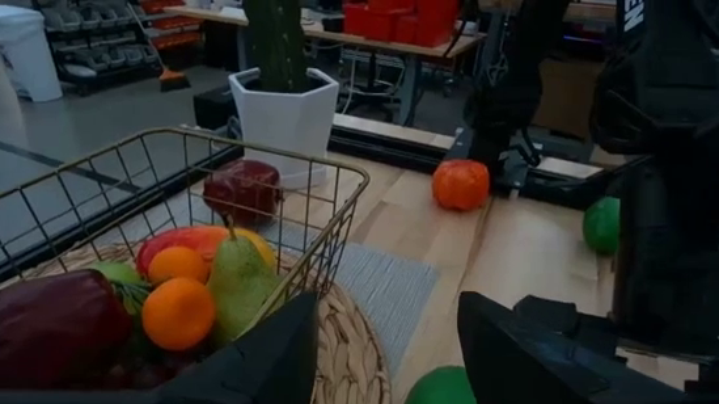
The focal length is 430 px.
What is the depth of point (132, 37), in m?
3.777
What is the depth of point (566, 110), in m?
2.474
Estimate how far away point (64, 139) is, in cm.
283.8
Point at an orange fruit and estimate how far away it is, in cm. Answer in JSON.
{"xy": [178, 307], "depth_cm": 25.8}
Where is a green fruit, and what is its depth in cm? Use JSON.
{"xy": [601, 222], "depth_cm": 49.9}
